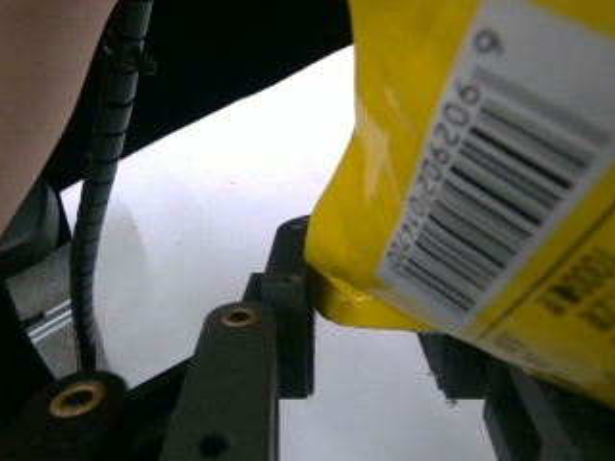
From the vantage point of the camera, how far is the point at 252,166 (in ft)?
1.091

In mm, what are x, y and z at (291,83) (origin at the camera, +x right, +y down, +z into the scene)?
(-15, -141, 402)

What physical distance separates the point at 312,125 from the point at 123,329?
208 millimetres

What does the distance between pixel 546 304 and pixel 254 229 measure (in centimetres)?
24.9

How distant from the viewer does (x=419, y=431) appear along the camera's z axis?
180 millimetres

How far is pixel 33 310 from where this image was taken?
4.046 feet

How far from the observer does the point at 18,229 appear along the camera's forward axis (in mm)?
236

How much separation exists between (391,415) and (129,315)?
6.77 inches

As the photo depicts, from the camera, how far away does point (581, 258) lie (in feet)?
0.135

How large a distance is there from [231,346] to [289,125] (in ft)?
1.020

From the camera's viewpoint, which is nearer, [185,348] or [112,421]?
[112,421]

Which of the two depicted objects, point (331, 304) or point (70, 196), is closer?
point (331, 304)

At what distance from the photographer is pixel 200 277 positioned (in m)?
0.272

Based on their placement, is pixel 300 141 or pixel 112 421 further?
pixel 300 141

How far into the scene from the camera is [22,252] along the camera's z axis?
23.2 centimetres

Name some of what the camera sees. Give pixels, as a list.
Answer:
- trailing cable [104, 164]

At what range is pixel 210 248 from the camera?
0.940ft

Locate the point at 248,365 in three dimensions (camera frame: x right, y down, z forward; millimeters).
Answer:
(-8, 20, 61)
